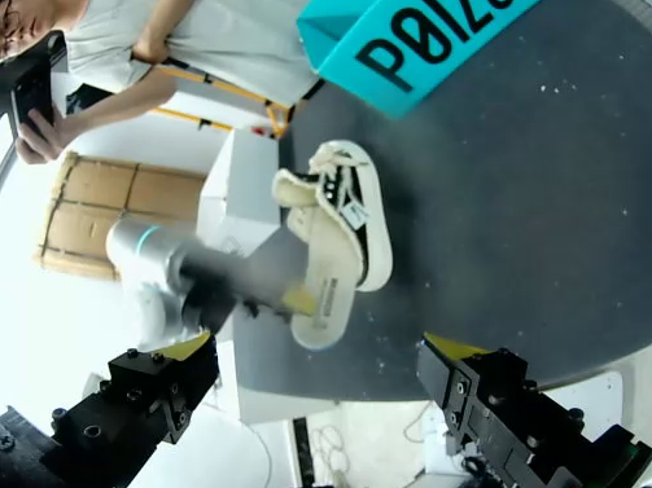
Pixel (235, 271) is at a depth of 32 cm.
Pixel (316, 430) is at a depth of 152 cm.
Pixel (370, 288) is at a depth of 36 cm.
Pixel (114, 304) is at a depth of 124 cm.
